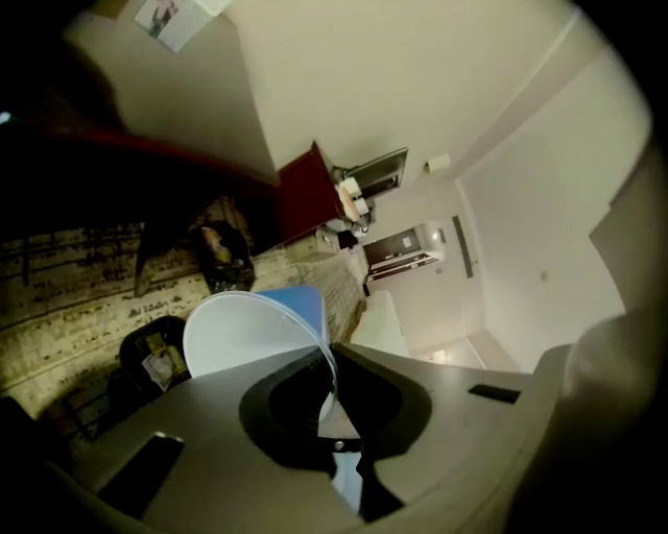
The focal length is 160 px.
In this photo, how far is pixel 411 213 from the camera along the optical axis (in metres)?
3.033

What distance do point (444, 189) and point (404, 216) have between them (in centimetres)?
108.4

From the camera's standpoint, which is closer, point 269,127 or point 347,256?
point 269,127

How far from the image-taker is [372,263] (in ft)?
16.728

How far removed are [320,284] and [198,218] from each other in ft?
4.355

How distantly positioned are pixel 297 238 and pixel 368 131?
0.925m

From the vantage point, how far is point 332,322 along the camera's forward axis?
1.697 m

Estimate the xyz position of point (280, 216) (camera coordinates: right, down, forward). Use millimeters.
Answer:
(-290, -264, 880)

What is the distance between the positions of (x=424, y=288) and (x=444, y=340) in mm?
1520

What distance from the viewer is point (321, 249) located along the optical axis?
1.324 meters

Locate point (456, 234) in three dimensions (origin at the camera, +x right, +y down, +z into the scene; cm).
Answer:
(276.3, -59.9, 287.6)

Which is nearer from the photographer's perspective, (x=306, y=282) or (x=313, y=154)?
(x=313, y=154)

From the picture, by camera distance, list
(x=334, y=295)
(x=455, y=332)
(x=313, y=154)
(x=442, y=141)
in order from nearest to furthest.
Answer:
(x=313, y=154) → (x=442, y=141) → (x=334, y=295) → (x=455, y=332)

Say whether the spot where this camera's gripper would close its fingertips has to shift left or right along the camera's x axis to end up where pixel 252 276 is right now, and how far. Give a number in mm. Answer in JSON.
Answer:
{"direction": "left", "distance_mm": 432}

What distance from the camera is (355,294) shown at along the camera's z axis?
2836 mm

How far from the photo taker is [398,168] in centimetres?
100.0

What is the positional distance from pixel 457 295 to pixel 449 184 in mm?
2496

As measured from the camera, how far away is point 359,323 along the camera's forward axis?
1898 millimetres

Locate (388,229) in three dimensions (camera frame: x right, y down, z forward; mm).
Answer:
(1262, -679, 3227)

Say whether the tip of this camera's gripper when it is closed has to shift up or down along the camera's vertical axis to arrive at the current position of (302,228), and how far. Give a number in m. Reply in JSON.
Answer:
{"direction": "up", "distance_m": 0.233}

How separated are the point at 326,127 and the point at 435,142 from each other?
1097 millimetres

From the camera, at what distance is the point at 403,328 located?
339.3 cm

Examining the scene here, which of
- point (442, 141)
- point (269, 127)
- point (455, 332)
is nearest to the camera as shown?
point (269, 127)

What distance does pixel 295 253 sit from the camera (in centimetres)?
132.3

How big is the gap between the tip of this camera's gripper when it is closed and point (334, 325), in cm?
175.6

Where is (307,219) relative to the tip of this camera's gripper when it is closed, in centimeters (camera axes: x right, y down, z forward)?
(-12.9, -28.0, 71.8)

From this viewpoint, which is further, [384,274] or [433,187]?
[384,274]
